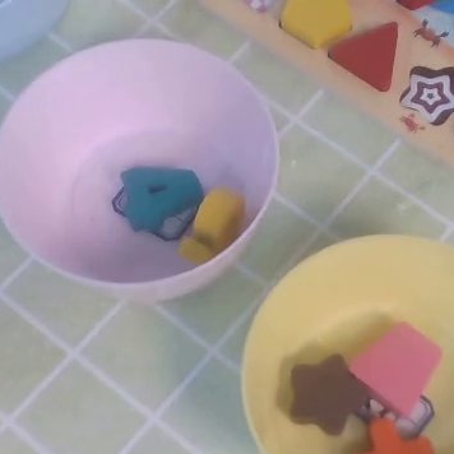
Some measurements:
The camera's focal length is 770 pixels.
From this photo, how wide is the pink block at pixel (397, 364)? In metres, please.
Roughly 0.03 meters
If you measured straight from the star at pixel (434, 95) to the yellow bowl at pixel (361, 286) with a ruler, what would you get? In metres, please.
Roughly 0.12 meters
